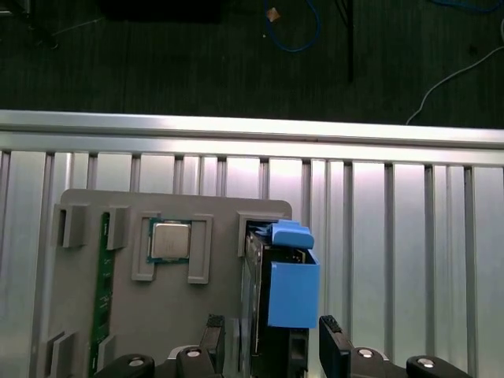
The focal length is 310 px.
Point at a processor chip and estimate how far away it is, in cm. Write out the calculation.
Pixel: (168, 240)
Opposite edges: (169, 261), (171, 222)
Apparent size = √((171 - 169)² + (261 - 222)²) = 39 px
True size ≈ 3.3 cm
Depth = focal length × true size / apparent size = 310 × 3.3 / 39 = 26.2 cm
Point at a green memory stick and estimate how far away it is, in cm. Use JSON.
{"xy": [103, 291], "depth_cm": 25.2}
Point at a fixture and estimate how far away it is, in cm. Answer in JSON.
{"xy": [213, 213], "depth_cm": 27.5}
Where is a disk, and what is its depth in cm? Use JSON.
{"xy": [287, 291], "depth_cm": 12.6}
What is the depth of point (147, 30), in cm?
112.8
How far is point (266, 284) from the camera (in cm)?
13.0
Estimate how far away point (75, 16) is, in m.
1.12
